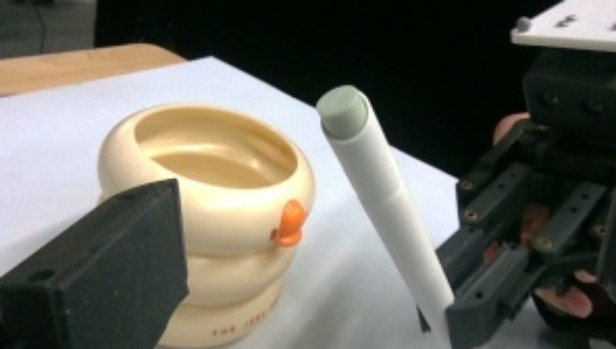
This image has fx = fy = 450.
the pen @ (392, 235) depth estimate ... 4.9 inches
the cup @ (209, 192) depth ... 7.6 inches
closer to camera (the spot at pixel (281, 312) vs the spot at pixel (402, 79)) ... the spot at pixel (281, 312)
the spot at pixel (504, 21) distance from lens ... 39.3 inches
